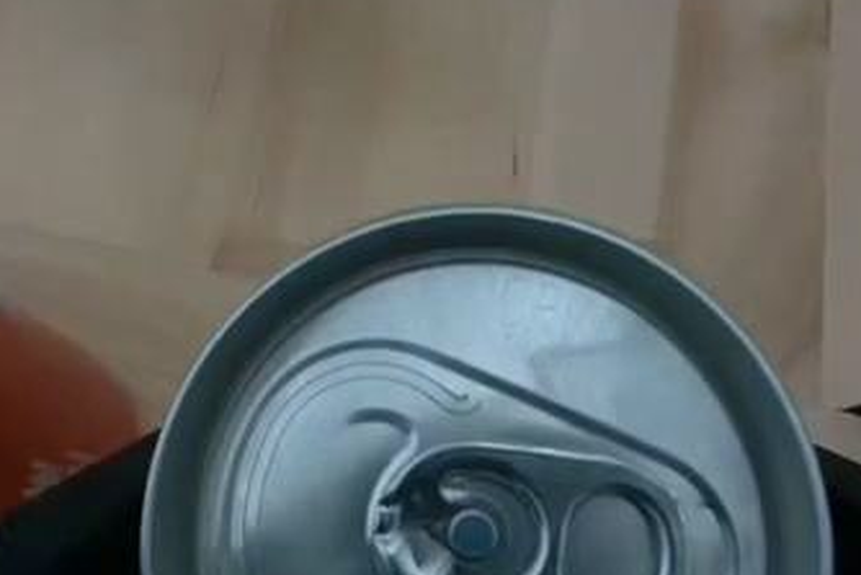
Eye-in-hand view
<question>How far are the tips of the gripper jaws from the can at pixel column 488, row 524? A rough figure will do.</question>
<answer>It measures 3cm.</answer>
